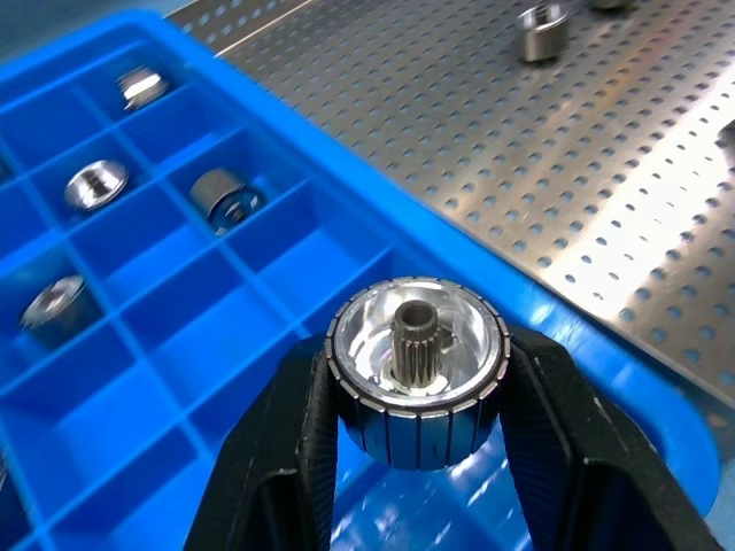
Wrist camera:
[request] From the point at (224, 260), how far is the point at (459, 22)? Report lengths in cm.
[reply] 27.9 cm
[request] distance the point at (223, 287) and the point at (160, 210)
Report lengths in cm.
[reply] 5.7 cm
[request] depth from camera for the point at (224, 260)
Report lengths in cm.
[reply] 20.9 cm
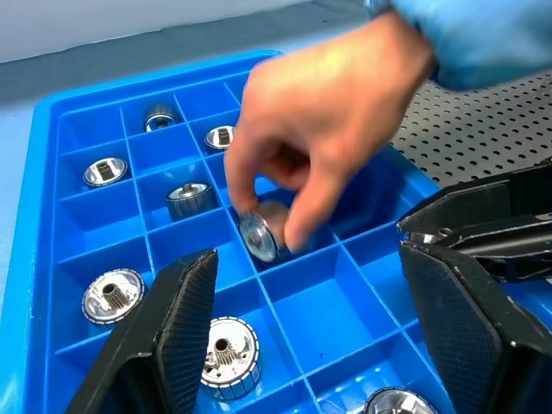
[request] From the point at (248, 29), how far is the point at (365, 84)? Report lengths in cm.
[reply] 46.7 cm
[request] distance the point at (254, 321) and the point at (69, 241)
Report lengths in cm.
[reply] 13.2 cm
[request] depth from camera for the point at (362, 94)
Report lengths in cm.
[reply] 15.5 cm
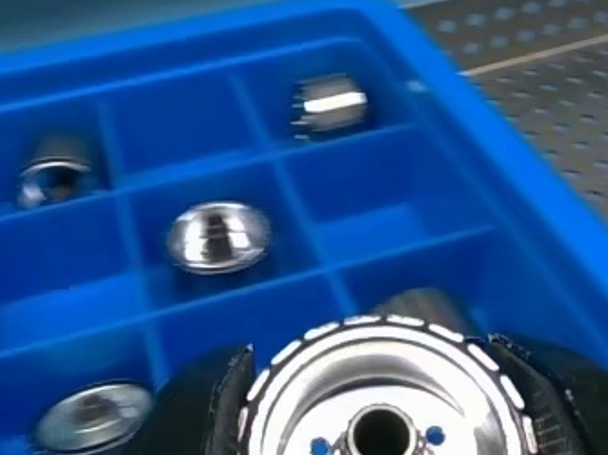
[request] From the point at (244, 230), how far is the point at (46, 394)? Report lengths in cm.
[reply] 7.6 cm
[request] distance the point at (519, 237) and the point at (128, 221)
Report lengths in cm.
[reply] 12.0 cm
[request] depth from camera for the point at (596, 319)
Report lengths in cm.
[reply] 16.6 cm
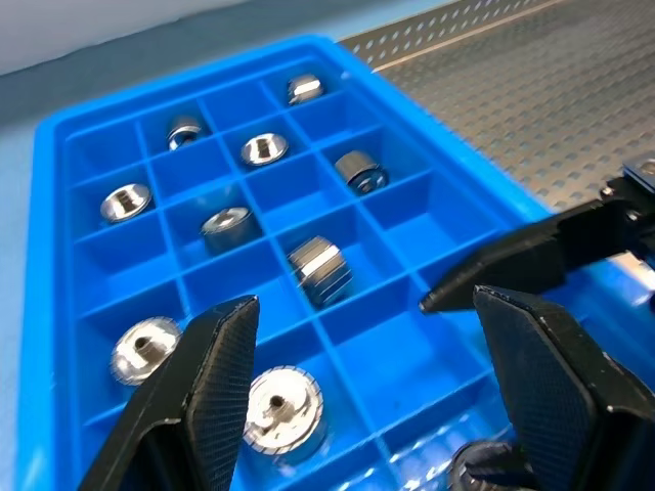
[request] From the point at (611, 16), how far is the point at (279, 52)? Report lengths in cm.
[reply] 36.7 cm
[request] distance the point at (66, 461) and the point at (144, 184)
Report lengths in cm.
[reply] 18.9 cm
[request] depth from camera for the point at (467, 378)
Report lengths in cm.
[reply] 18.4 cm
